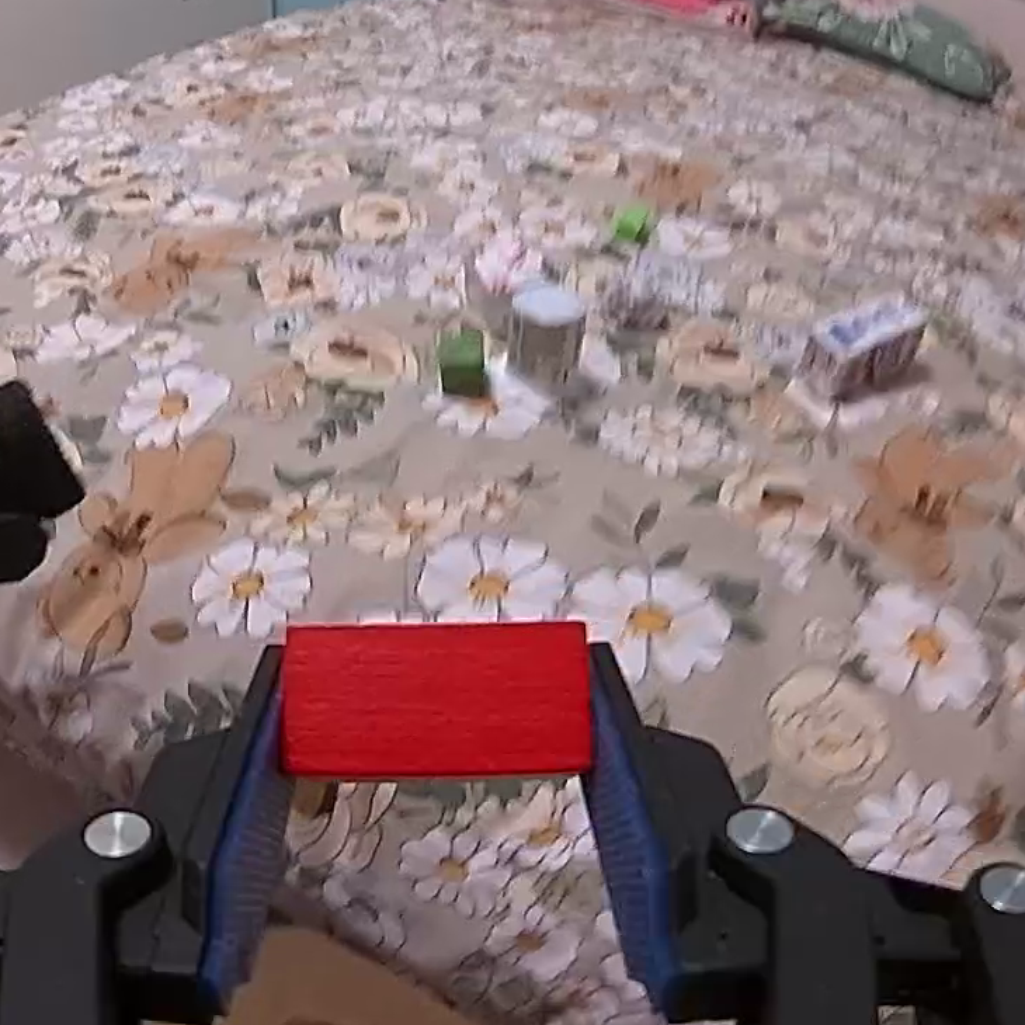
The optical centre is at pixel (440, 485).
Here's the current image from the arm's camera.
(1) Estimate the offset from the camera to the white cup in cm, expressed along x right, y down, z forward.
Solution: [7.5, -7.8, 56.0]
